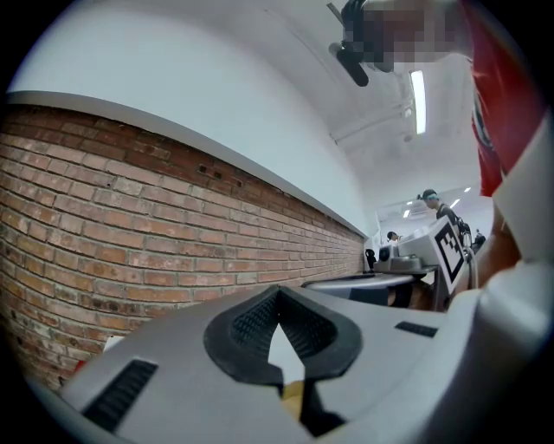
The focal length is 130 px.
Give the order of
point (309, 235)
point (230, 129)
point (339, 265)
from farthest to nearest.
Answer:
point (339, 265) → point (309, 235) → point (230, 129)

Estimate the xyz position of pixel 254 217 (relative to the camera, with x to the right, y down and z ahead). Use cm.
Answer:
(-12.1, -2.6, 69.7)

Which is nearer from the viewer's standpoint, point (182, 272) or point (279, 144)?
point (182, 272)

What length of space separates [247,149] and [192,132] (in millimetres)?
245

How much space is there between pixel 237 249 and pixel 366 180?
3689 mm

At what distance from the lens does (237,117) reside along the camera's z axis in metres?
0.540

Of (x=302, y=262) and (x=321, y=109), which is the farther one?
(x=321, y=109)

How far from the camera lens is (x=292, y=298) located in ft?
0.290

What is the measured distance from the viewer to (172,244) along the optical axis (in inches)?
15.81

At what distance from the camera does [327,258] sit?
1238 millimetres

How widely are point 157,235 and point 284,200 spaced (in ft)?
2.422

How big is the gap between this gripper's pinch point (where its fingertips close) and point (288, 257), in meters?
0.745

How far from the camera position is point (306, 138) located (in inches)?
42.93

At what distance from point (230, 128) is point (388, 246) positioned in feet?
2.237

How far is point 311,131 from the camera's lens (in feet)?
4.027

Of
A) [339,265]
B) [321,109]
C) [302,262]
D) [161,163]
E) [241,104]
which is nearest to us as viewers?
[161,163]

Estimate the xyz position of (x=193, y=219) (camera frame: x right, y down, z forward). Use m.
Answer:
(-0.336, -0.009, 0.473)

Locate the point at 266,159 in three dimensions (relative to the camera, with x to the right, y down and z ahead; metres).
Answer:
(-0.057, -0.323, 0.632)

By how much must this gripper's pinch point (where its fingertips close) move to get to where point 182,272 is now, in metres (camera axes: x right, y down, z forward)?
(-0.361, 0.135, 0.296)

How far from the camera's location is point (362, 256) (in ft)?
8.166

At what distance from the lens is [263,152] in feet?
2.065

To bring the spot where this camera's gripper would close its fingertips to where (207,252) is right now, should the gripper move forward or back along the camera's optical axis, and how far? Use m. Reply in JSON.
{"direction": "forward", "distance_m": 0.380}

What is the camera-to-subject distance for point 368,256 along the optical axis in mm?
2356

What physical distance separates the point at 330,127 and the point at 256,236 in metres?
2.490

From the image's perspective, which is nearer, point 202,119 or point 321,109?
point 202,119

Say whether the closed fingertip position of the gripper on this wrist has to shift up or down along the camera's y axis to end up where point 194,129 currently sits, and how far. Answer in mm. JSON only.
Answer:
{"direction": "up", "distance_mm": 398}

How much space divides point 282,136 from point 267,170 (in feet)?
1.193
